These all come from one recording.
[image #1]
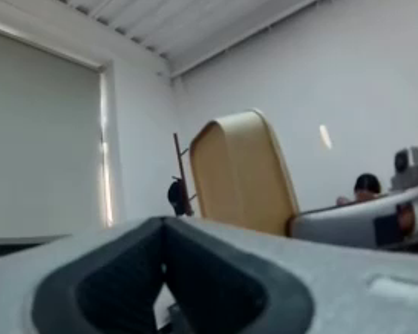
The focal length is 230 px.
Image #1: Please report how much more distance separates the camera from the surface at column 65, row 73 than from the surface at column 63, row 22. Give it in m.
0.25 m
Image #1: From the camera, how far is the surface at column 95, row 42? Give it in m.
1.85 m
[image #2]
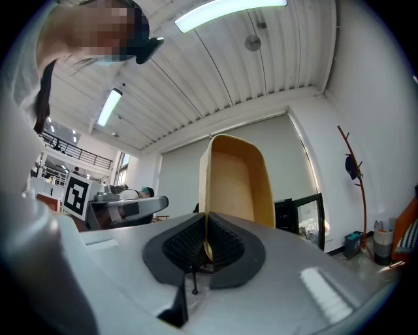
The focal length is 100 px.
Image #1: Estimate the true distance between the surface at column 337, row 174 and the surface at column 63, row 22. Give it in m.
2.93 m
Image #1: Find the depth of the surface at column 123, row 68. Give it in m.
2.20 m
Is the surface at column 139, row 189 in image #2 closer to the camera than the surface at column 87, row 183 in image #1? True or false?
false
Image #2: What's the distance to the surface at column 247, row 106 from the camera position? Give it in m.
1.85 m
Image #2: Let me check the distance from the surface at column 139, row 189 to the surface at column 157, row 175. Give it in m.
0.96 m
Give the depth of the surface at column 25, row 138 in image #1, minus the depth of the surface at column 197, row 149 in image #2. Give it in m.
-1.13 m
